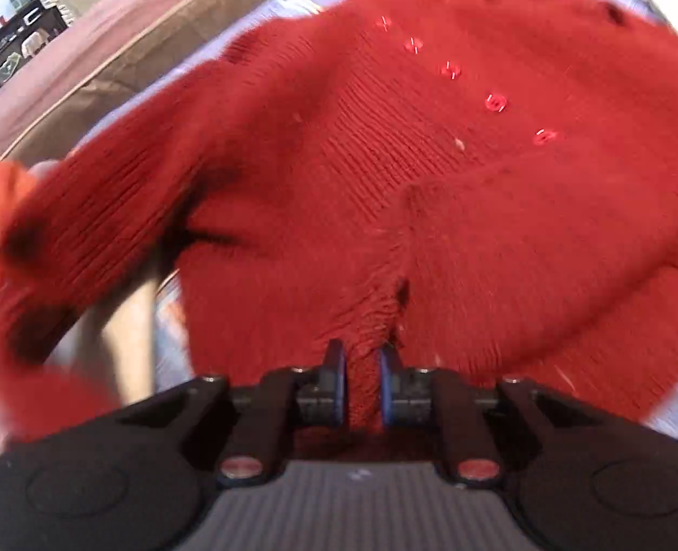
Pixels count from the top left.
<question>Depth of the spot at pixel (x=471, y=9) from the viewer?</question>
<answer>About 304mm</answer>
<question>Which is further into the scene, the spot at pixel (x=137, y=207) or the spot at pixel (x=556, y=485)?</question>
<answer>The spot at pixel (x=137, y=207)</answer>
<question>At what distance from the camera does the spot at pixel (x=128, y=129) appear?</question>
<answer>About 215mm</answer>
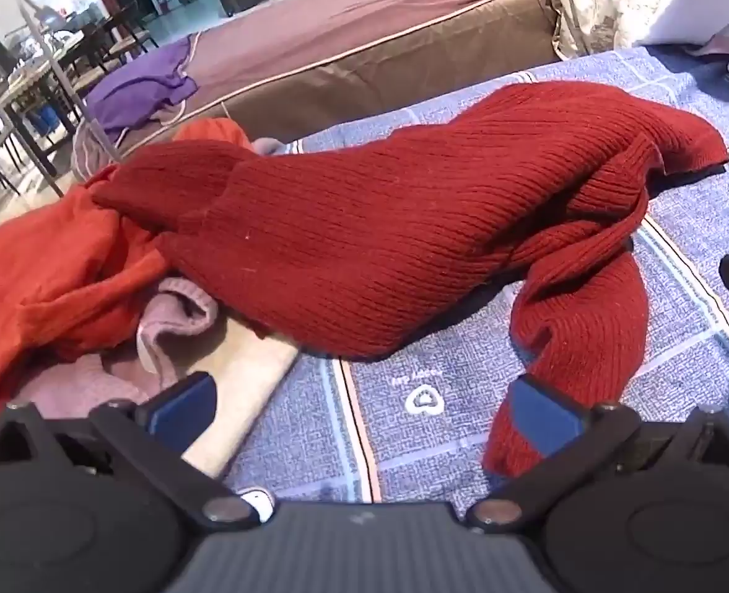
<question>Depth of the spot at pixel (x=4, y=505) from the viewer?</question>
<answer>About 49mm</answer>
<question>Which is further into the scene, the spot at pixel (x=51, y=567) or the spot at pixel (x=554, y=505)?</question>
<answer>The spot at pixel (x=554, y=505)</answer>
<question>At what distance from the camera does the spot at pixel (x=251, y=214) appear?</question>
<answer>About 466mm</answer>
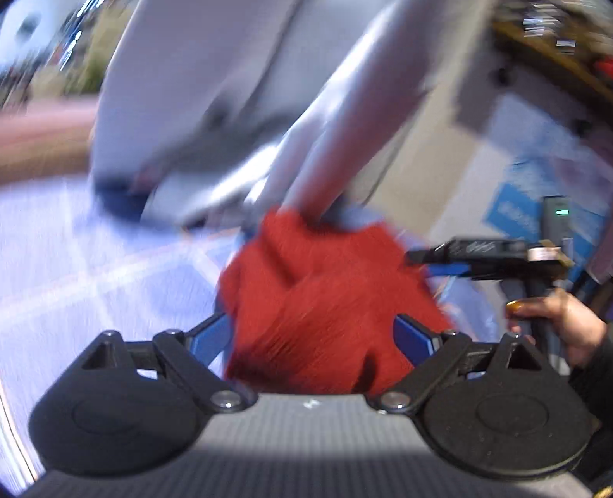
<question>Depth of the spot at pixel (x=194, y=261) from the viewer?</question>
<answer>About 324mm</answer>
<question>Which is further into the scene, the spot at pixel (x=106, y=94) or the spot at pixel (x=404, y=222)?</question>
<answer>The spot at pixel (x=404, y=222)</answer>
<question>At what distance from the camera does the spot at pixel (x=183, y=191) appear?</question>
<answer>About 343mm</answer>
